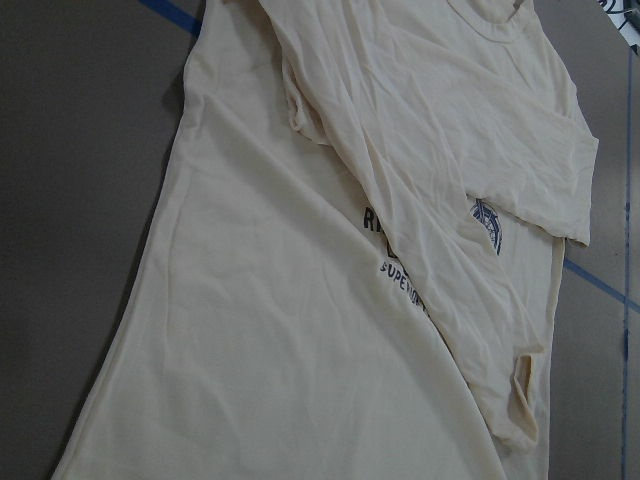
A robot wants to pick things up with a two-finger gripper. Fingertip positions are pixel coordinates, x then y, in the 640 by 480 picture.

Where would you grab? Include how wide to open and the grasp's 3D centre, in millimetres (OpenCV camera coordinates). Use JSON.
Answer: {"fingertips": [[510, 463], [533, 397]], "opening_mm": 63, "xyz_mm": [169, 156, 389]}

